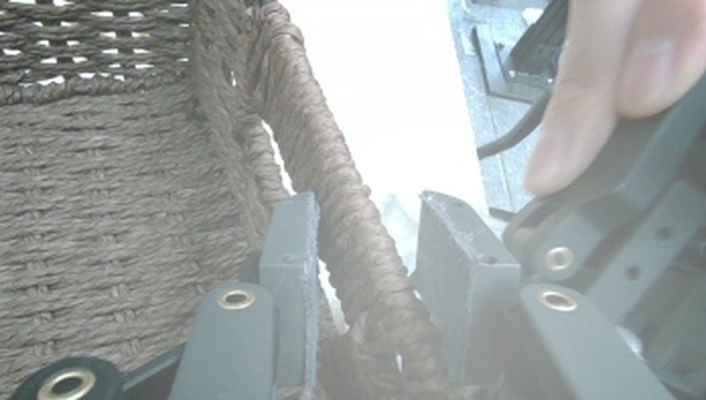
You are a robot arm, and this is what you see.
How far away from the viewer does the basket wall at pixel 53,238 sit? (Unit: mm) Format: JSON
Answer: {"result_mm": 185}
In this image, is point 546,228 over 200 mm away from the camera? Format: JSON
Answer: {"result": false}
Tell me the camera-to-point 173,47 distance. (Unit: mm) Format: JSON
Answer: {"result_mm": 220}
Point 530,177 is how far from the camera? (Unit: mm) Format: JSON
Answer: {"result_mm": 104}
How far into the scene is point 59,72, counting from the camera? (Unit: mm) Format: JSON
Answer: {"result_mm": 210}
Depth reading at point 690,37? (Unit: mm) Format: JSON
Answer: {"result_mm": 81}
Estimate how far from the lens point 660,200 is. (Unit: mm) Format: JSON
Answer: {"result_mm": 93}
